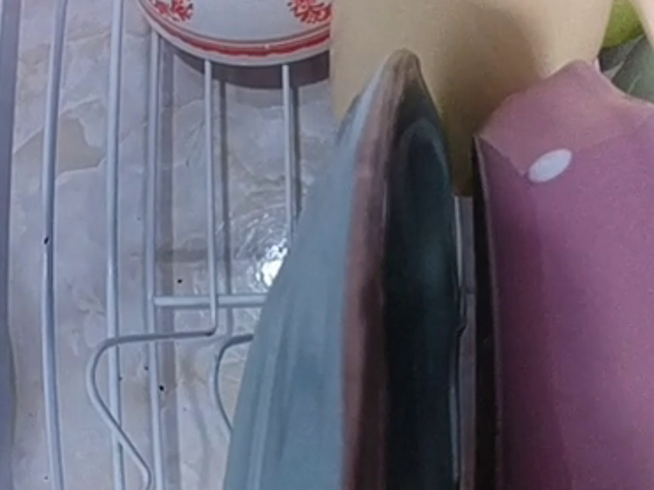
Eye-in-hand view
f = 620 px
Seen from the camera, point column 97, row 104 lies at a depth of 247 millimeters.
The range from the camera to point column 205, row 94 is 246 millimeters.
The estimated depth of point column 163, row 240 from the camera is 241 millimeters.
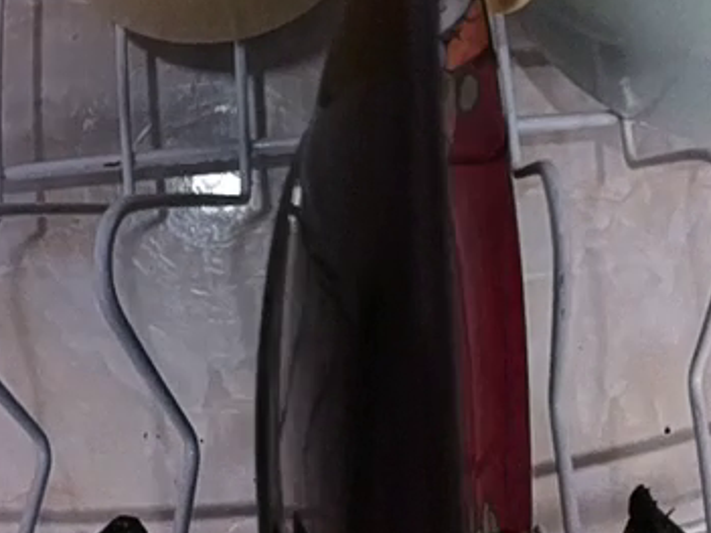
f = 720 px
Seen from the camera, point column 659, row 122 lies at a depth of 148 millimeters.
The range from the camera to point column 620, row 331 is 191 millimeters.
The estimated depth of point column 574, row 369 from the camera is 190 millimeters.
